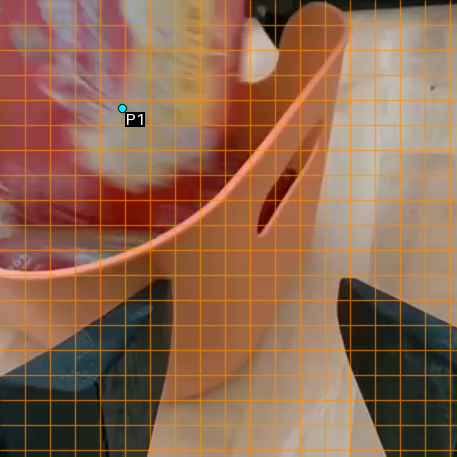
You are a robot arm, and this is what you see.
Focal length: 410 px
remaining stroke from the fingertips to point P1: 0.109 m
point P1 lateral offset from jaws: left: 0.058 m
